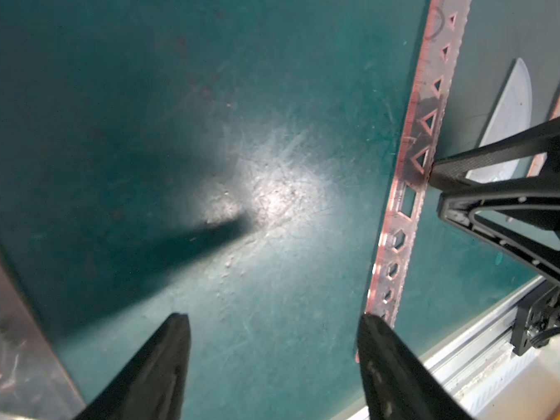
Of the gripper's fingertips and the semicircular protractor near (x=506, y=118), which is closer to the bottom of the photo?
The gripper's fingertips.

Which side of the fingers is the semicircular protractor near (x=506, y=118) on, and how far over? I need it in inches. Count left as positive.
-6

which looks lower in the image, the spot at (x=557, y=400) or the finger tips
The spot at (x=557, y=400).

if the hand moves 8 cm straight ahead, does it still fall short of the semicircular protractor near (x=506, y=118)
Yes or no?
Yes.

